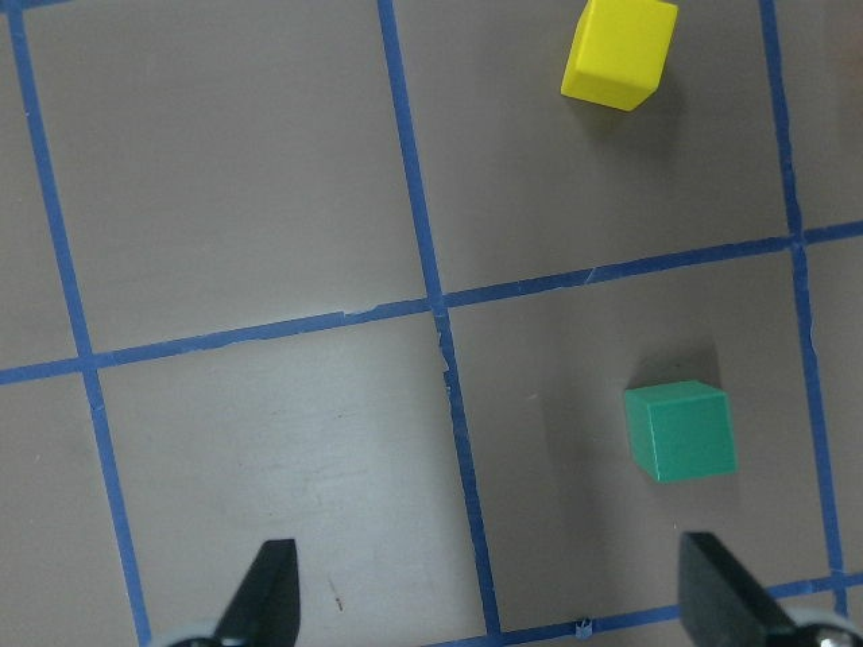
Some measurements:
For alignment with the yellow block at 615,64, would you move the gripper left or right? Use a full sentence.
To center on the yellow block at 615,64, the arm must translate right.
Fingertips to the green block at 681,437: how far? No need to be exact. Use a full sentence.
The distance separating the green block at 681,437 from the fingertips is 25 centimeters.
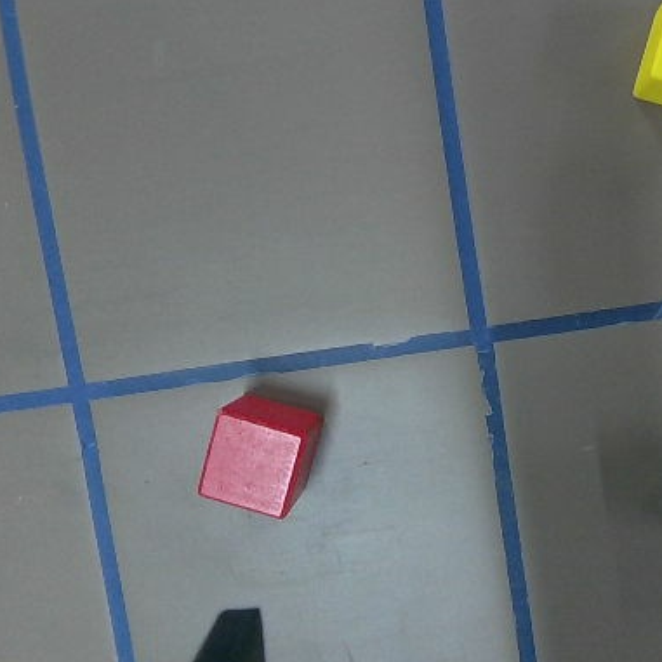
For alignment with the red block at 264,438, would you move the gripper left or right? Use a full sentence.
To center on the red block at 264,438, the arm must translate left.
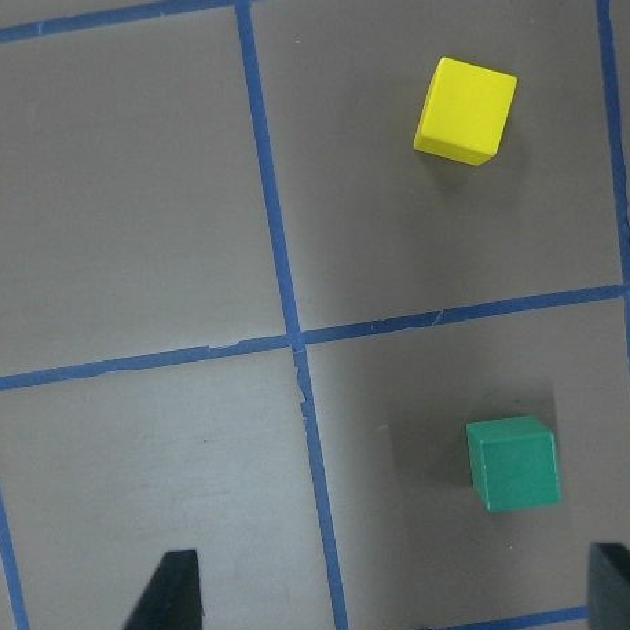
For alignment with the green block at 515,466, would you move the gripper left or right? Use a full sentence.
To center on the green block at 515,466, the arm must translate right.
